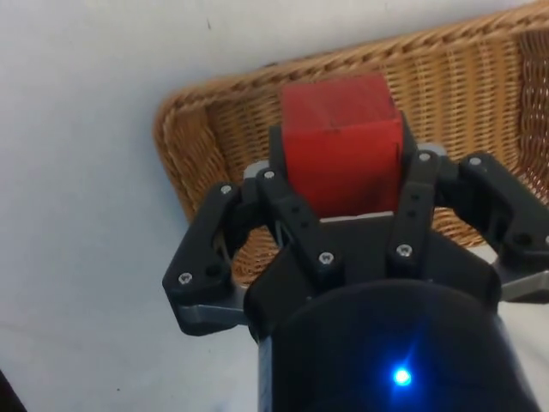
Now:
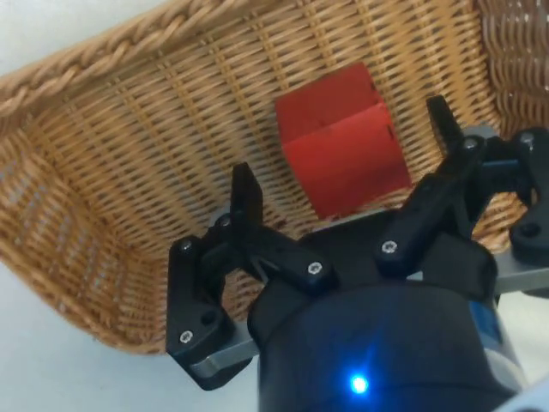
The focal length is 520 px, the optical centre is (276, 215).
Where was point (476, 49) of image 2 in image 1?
[514, 104]
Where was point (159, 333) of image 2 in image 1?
[257, 269]
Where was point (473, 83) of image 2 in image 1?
[508, 126]
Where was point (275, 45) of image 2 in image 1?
[390, 80]
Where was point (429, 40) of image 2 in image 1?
[487, 94]
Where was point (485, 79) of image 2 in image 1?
[516, 124]
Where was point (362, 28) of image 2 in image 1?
[448, 79]
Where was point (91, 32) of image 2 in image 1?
[271, 51]
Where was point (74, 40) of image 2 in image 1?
[257, 55]
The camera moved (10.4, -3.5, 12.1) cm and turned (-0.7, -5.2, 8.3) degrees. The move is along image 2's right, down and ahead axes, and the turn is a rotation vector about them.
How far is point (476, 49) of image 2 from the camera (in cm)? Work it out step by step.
In image 1: (514, 104)
Lens distortion: small
With the camera's turn undone = (514, 104) rotated by (0.7, 5.2, -8.3) degrees = (554, 54)
Disparity in x = 554 - 476 = 78 px
Pixels from centre = 554 - 276 = 278 px
Depth = (focal length · move right - pixels from centre · move ahead) / disparity = (520 · 10.4 - 278 · 12.1) / 78 = (5408 - 3363.8) / 78 = 2044.2 / 78 = 26.2 cm
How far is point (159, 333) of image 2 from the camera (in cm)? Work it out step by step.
In image 1: (257, 269)
Lens distortion: small
With the camera's turn undone = (257, 269) rotated by (0.7, 5.2, -8.3) degrees = (312, 261)
Disparity in x = 312 - 159 = 153 px
Pixels from centre = 312 - 276 = 36 px
Depth = (focal length · move right - pixels from centre · move ahead) / disparity = (520 · 10.4 - 36 · 12.1) / 153 = (5408 - 435.6) / 153 = 4972.4 / 153 = 32.5 cm
